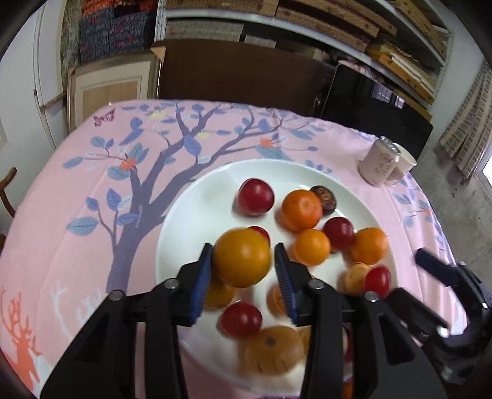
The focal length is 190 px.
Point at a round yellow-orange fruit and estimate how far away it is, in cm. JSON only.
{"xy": [241, 251], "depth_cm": 10.2}
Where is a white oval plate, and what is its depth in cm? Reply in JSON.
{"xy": [202, 212], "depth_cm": 18.5}
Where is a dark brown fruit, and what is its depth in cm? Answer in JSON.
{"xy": [328, 201], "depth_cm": 21.6}
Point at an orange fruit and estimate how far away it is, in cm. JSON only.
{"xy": [301, 205], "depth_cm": 18.4}
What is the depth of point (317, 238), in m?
0.164
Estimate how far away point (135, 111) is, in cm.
32.1
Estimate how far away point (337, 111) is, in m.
0.835
